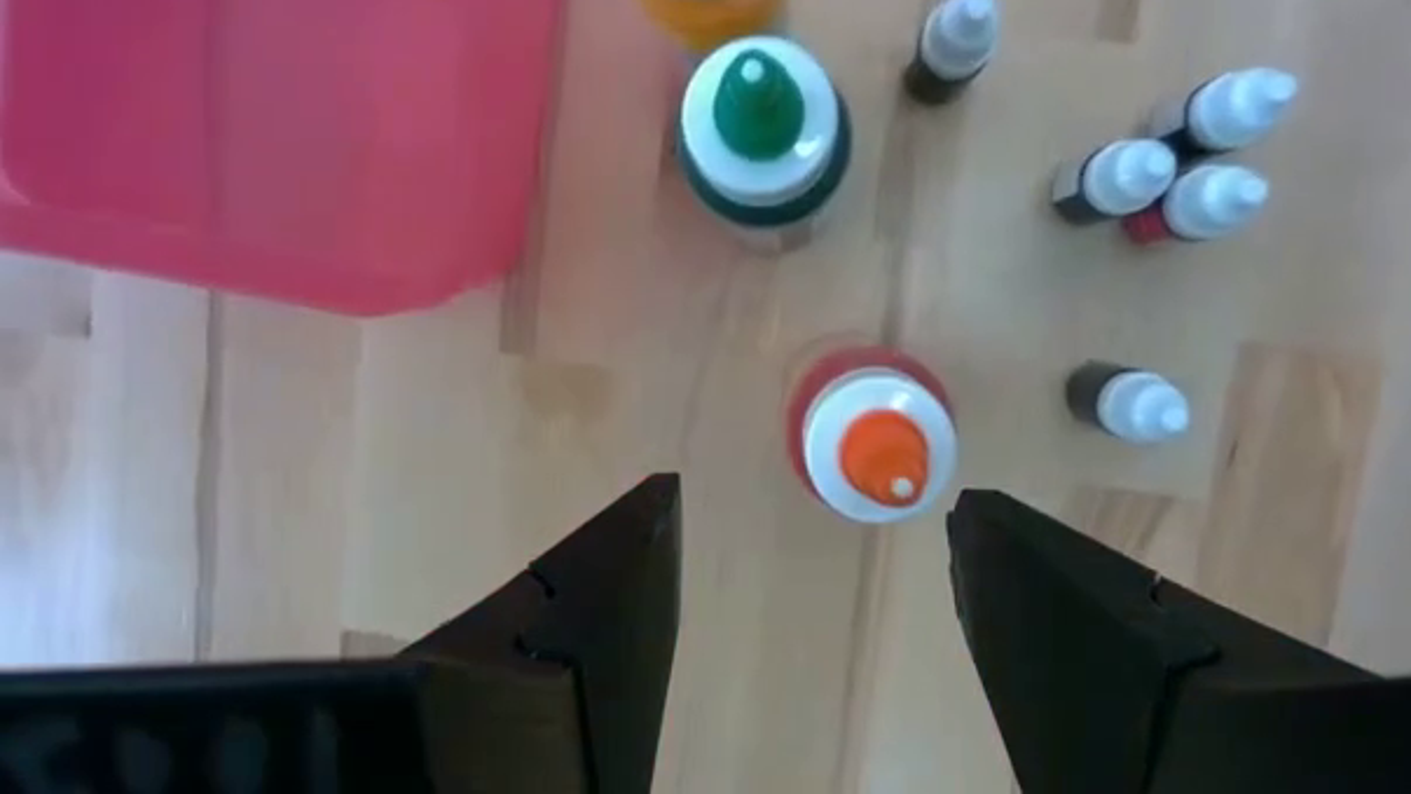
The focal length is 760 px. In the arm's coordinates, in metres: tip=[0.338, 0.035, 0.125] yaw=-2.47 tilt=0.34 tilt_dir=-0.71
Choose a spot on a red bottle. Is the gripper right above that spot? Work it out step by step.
Red bottle: pixel (871, 436)
Where the gripper would land: (822, 488)
Gap right in the image ≈ 0.007 m
Gap up in the image ≈ 0.009 m
Image right, in the arm's axes = (cos(yaw), sin(yaw)) = (cos(-2.47), sin(-2.47)) = (-0.783, -0.622)
Image up, in the arm's axes = (-sin(yaw), cos(yaw)) = (0.622, -0.783)
Move = gap right * image right + gap up * image up = 0.007 * (-0.783, -0.622) + 0.009 * (0.622, -0.783) = (0.000, -0.011) m
Goal = tip + move = (0.338, 0.035) + (0.000, -0.011) = (0.338, 0.024) m
Length of the move = sqrt(0.000^2 + (-0.011)^2) = 0.011 m
Lined up (within 0.02 m)? 0.011 < 0.02, so yes
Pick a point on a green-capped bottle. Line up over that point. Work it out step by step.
Green-capped bottle: pixel (761, 125)
Where the gripper would land: (822, 488)
Gap right in the image ≈ -0.010 m
Gap up in the image ≈ 0.061 m
Image right, in the arm's axes = (cos(yaw), sin(yaw)) = (cos(-2.47), sin(-2.47)) = (-0.783, -0.622)
Image up, in the arm's axes = (-sin(yaw), cos(yaw)) = (0.622, -0.783)
Move = gap right * image right + gap up * image up = -0.010 * (-0.783, -0.622) + 0.061 * (0.622, -0.783) = (0.046, -0.042) m
Goal = tip + move = (0.338, 0.035) + (0.046, -0.042) = (0.384, -0.007) m
Length of the move = sqrt(0.046^2 + (-0.042)^2) = 0.062 m
Lined up to begin with (within 0.02 m)? 0.062 >= 0.02, so no
